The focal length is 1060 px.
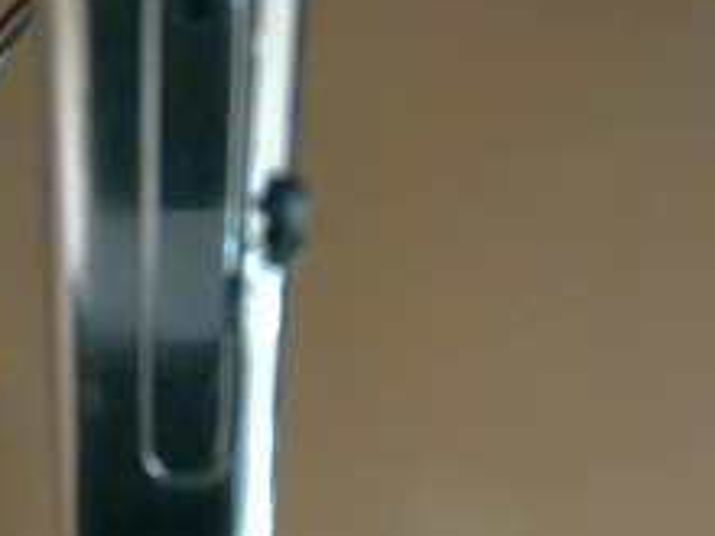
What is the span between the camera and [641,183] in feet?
2.84

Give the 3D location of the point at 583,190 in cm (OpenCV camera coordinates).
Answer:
(16.8, -5.7, 86.0)

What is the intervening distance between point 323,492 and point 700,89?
0.42 m

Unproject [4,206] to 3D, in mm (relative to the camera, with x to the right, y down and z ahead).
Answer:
(-285, -51, 828)

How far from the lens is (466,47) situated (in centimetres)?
85.6

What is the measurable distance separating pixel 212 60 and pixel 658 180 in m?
0.85

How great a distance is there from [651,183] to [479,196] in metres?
0.13

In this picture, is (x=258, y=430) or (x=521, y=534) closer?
(x=258, y=430)

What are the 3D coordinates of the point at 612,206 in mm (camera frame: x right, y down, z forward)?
(190, -45, 862)

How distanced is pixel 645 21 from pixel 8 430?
59.3 cm

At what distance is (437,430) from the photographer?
2.764 feet

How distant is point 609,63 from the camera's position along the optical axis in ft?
2.84

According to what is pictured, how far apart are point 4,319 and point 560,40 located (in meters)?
0.49

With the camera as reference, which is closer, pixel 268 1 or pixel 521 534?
pixel 268 1

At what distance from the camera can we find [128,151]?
52 mm

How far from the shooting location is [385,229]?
0.84m

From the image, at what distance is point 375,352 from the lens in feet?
2.75

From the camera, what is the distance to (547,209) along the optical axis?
856mm

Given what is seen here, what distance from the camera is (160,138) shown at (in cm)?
5.3
